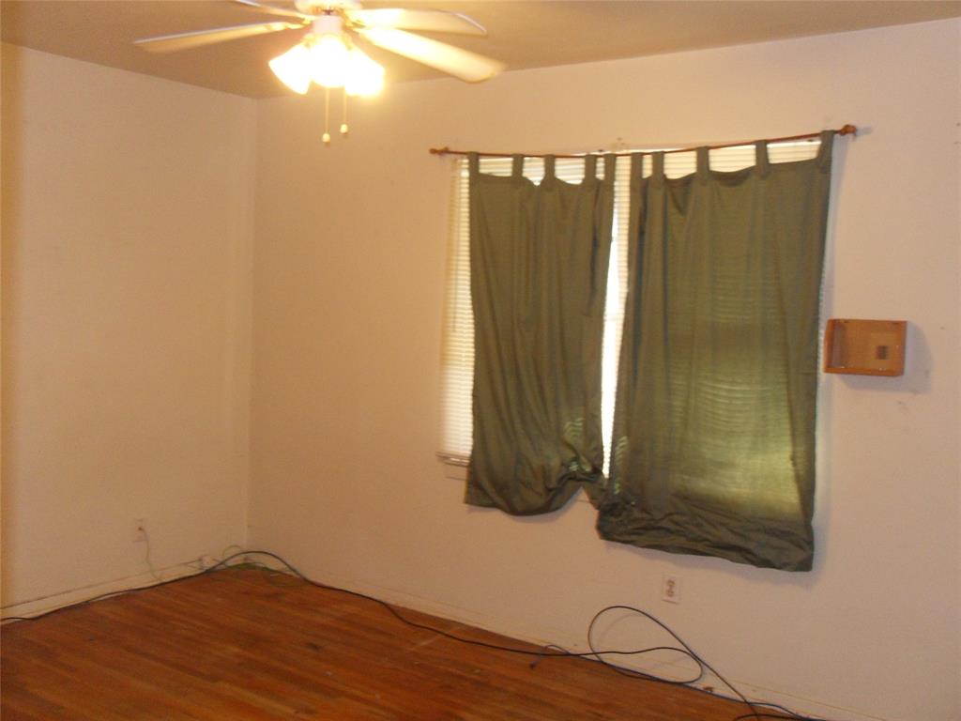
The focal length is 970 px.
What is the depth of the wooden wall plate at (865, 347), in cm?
330.6
